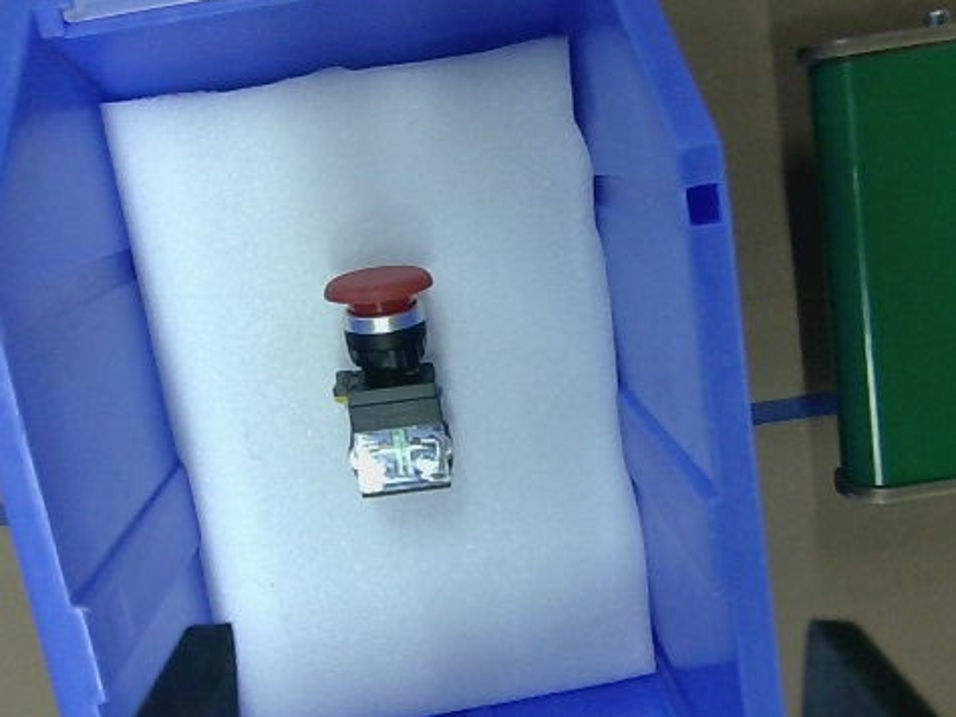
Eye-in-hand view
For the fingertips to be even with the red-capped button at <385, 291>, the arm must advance 0.161 m.
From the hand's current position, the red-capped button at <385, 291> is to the left.
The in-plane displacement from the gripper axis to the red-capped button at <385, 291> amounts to 0.038 m to the left and 0.045 m up.
